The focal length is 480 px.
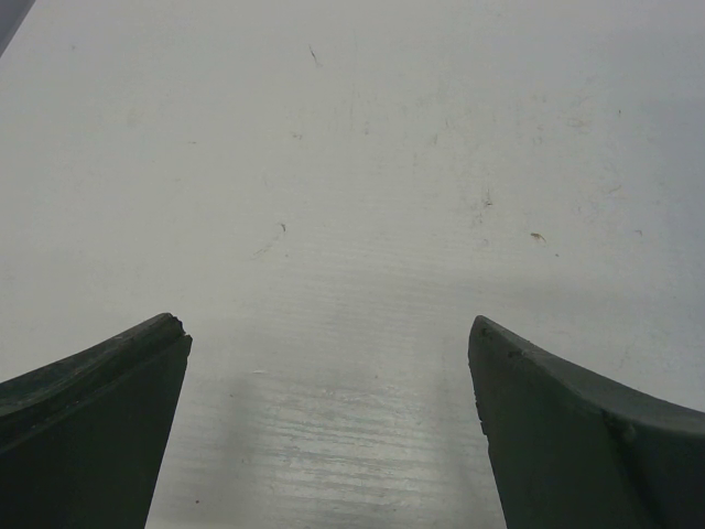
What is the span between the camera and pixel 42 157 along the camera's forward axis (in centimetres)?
24.5

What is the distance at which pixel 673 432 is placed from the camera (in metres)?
0.064

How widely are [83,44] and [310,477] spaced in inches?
11.18

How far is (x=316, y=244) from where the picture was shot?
21.8cm

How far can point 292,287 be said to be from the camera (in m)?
0.208

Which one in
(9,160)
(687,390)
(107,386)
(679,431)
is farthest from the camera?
(9,160)

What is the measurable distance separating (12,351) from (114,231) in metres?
0.066

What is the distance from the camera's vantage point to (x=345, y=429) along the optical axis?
180 millimetres

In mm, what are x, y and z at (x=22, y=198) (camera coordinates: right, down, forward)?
(-165, -33, 232)

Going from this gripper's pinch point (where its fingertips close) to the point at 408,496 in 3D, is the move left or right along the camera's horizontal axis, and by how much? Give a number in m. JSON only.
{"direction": "right", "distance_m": 0.029}

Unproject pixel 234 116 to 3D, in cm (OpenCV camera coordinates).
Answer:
(-6.4, -8.0, 25.6)

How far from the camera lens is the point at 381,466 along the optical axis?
0.568 ft

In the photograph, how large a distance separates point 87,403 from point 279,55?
0.795 feet

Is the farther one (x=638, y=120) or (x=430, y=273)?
(x=638, y=120)

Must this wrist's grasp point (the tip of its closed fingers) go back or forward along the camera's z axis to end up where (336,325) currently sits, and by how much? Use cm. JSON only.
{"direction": "forward", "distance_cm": 5.0}

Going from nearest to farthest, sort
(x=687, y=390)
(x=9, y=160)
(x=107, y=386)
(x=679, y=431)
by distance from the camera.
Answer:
(x=679, y=431), (x=107, y=386), (x=687, y=390), (x=9, y=160)

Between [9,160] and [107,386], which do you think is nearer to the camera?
[107,386]

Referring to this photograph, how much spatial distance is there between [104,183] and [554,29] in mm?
267

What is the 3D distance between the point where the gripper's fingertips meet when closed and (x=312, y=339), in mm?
50

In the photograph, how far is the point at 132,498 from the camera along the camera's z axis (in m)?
0.108

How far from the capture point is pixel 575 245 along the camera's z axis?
215 mm

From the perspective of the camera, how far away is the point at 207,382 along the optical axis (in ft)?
0.618

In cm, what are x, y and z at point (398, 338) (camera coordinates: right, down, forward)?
(1.9, 3.0, 19.6)

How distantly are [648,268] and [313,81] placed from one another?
0.192m

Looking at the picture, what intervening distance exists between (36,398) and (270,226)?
0.498 ft

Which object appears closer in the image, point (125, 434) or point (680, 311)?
point (125, 434)

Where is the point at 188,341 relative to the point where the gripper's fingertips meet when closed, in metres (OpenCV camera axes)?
(-0.044, 0.006, 0.003)
